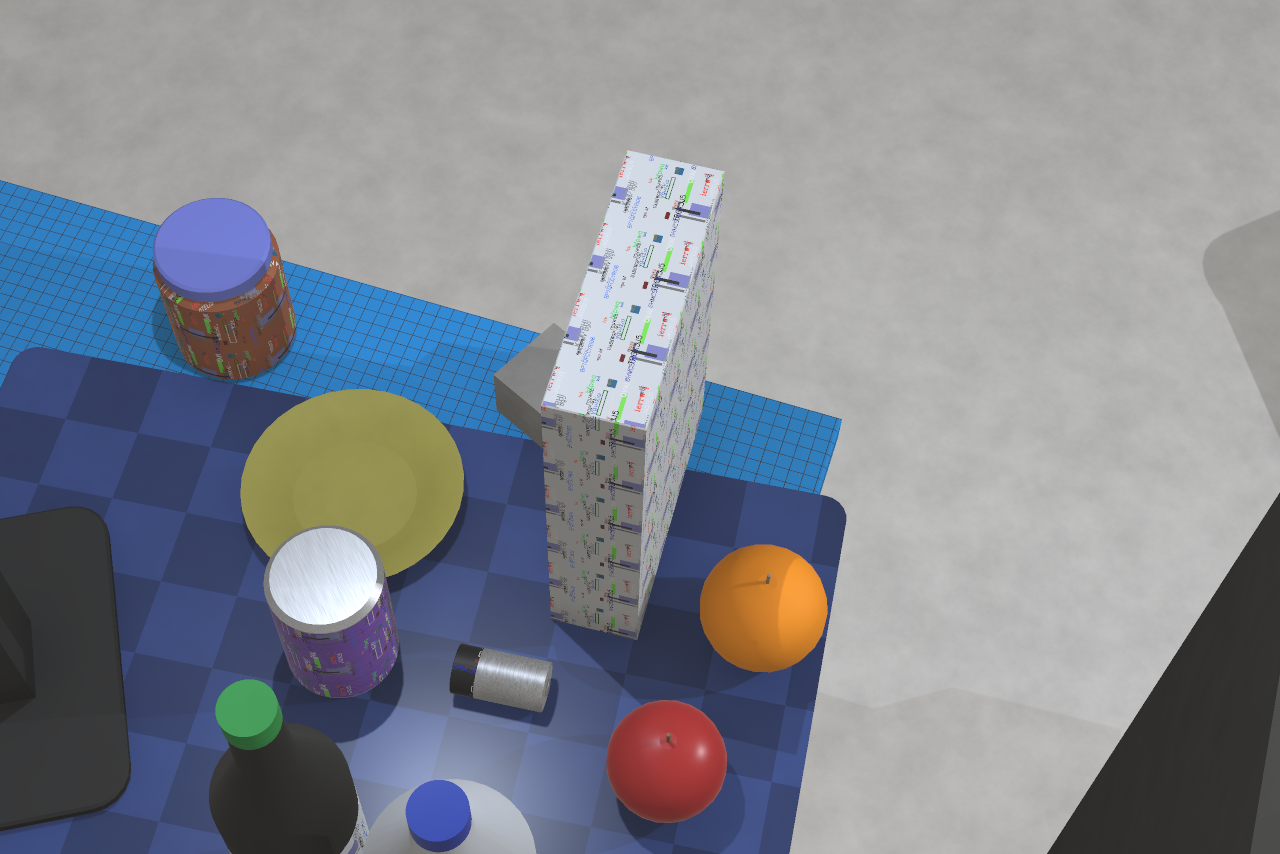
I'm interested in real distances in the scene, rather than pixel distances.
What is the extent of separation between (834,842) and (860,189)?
34.26 inches

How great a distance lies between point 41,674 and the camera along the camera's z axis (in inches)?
49.16

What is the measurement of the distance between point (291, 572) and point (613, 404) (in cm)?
26.0

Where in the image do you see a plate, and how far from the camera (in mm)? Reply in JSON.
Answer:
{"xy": [355, 474], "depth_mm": 1335}

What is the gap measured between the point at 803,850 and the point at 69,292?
1.015m

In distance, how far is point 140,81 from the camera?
2541 millimetres

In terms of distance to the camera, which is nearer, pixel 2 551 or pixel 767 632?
pixel 767 632

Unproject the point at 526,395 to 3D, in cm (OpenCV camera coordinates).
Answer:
(-7.8, -2.2, 132.0)

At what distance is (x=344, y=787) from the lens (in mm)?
1024

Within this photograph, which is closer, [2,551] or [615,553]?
[615,553]

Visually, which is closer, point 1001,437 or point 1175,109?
point 1001,437

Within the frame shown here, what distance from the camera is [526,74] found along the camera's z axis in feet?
8.398

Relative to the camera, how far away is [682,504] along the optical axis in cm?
133.3

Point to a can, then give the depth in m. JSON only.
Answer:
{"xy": [332, 610], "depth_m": 1.166}

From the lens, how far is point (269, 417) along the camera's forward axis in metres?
1.362

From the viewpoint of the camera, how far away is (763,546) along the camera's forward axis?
4.086 feet

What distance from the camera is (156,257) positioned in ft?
4.242

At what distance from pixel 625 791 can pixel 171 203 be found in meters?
1.483

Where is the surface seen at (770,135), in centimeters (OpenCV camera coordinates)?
(17.1, -38.2, 251.5)
